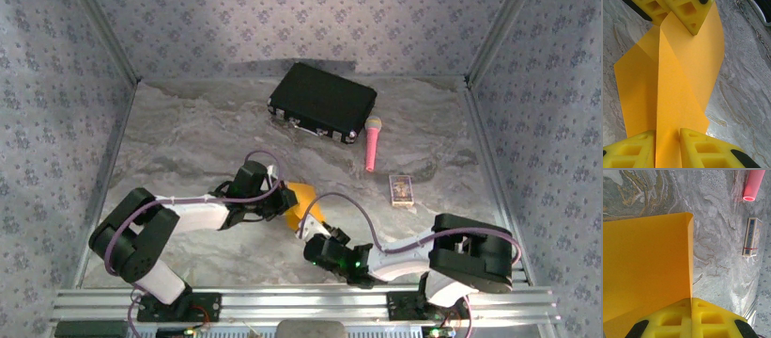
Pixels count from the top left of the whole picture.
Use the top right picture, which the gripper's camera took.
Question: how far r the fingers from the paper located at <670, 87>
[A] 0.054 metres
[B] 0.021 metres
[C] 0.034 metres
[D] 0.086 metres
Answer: C

